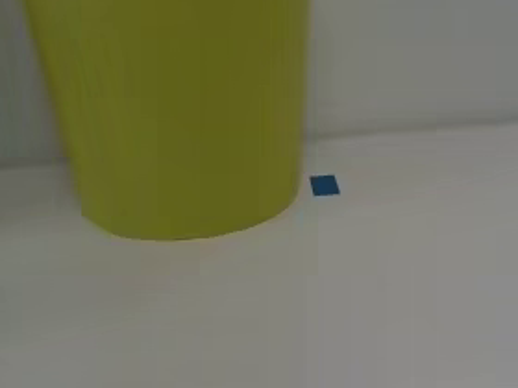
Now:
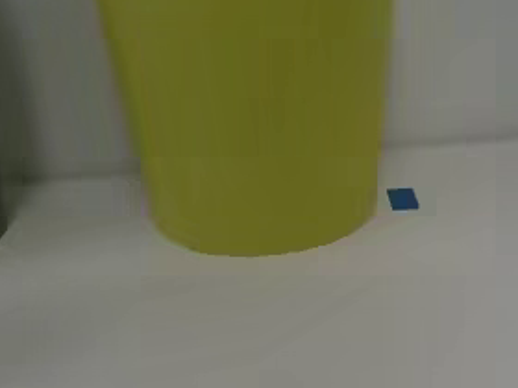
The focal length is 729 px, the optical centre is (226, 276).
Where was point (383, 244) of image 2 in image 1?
[304, 228]
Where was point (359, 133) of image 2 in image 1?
[279, 121]
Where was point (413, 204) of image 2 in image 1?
[334, 189]
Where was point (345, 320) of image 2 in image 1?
[264, 299]
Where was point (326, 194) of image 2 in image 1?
[248, 180]
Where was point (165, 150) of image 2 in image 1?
[89, 136]
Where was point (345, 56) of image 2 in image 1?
[262, 44]
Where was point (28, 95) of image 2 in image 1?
out of view
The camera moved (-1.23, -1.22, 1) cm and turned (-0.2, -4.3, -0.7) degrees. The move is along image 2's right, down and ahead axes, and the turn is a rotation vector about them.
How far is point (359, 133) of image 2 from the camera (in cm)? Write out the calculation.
In image 1: (279, 121)
Lens distortion: small
Corrected for the turn = (279, 121) rotated by (0.2, 4.3, 0.7) degrees = (336, 118)
Disparity in x = 336 − 359 = -23 px
Pixels from centre = 336 − 226 = 110 px
Depth = (focal length × move right − pixels from centre × move ahead) ÷ disparity = (729 × (-1.23) − 110 × 1) ÷ (-23) = (-896.67 − 110) ÷ (-23) = -1006.67 ÷ (-23) = 43.8 cm
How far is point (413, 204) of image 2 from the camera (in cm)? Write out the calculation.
In image 1: (334, 189)
Lens distortion: small
Corrected for the turn = (334, 189) rotated by (0.2, 4.3, 0.7) degrees = (392, 187)
Disparity in x = 392 − 413 = -21 px
Pixels from centre = 392 − 226 = 166 px
Depth = (focal length × move right − pixels from centre × move ahead) ÷ disparity = (729 × (-1.23) − 166 × 1) ÷ (-21) = (-896.67 − 166) ÷ (-21) = -1062.67 ÷ (-21) = 50.6 cm
